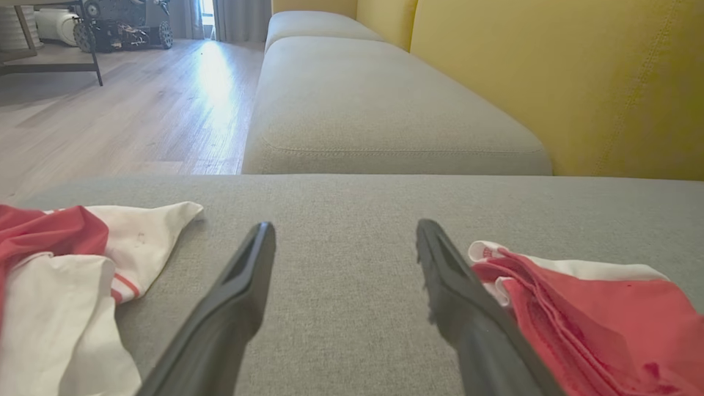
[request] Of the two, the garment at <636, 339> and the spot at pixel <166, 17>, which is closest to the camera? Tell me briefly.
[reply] That would be the garment at <636, 339>.
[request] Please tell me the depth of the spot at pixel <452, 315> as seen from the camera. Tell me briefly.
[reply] Approximately 8.0 cm.
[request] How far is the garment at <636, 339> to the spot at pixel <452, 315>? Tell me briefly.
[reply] They're about 17.0 cm apart.
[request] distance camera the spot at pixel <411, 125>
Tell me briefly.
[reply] 64.2 cm.
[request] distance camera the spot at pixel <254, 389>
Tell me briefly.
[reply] It's 18.9 cm away.
